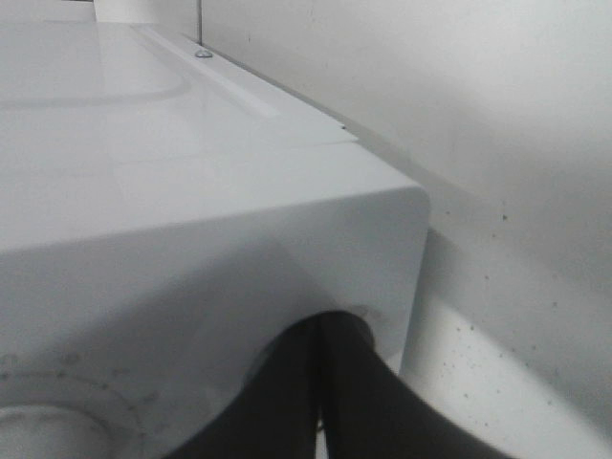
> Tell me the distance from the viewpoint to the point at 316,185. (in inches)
around 3.9 inches
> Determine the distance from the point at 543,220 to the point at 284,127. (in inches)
around 2.7 inches
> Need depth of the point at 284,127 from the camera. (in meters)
around 0.132 meters
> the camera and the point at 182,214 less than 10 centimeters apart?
yes
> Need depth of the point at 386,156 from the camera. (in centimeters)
around 14.6 centimeters
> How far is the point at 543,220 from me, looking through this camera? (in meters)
around 0.101 meters
